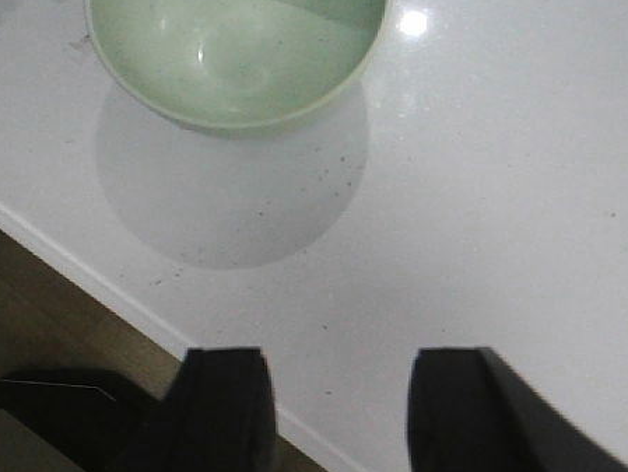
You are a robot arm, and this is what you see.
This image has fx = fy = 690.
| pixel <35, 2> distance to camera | 36.8 centimeters |
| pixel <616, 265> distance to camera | 32.4 centimeters |
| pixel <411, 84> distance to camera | 35.1 centimeters |
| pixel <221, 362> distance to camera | 10.9 centimeters |
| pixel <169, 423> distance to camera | 9.5 centimeters |
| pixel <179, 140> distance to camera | 34.5 centimeters |
